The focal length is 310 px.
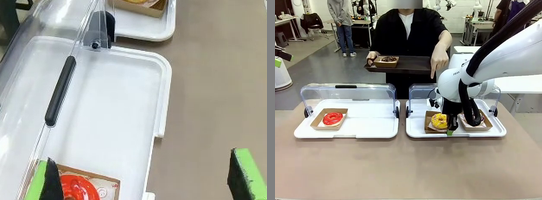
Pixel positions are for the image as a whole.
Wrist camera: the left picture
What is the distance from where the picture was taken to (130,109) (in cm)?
56.9

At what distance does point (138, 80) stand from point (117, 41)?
11.6 centimetres

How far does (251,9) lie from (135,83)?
403 mm

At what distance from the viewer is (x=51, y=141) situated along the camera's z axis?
1.720ft

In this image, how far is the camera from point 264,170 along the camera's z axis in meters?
0.525

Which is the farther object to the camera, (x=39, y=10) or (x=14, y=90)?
(x=14, y=90)

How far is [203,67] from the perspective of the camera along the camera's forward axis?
0.641 m

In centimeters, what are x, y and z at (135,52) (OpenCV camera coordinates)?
(0.5, -9.5, 61.7)

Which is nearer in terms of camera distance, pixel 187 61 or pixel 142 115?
pixel 142 115

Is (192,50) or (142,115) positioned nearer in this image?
(142,115)

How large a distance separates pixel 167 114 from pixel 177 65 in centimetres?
11.9

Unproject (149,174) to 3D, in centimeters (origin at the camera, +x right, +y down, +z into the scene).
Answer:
(2.6, 12.4, 51.1)

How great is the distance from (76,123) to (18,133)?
0.105 metres

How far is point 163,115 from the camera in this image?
1.775ft

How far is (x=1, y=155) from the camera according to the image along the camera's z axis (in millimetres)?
497

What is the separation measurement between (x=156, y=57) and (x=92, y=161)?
0.240 metres

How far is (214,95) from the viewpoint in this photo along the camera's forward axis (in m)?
0.607

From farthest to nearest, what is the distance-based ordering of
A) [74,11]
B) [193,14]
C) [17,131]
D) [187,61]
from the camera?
[193,14] > [187,61] > [17,131] > [74,11]

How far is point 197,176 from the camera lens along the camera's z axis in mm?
514

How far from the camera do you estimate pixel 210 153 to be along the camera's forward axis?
1.767ft

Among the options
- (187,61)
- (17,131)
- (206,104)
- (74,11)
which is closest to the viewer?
(74,11)

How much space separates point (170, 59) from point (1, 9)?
1.185 m

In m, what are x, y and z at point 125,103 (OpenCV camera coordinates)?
(-0.014, 0.007, 0.576)
